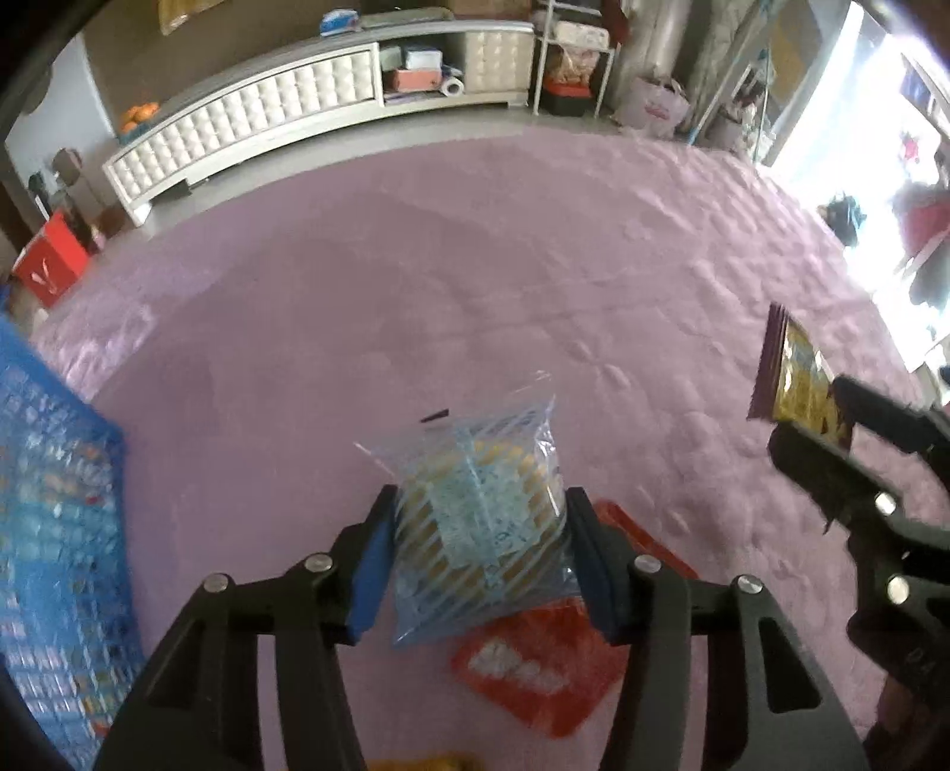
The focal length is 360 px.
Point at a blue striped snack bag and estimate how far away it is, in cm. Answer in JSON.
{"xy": [481, 522], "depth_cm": 9.7}
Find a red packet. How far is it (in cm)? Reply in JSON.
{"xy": [535, 659], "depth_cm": 10.9}
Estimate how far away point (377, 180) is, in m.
0.216
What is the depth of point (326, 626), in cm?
5.7
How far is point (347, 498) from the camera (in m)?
0.134
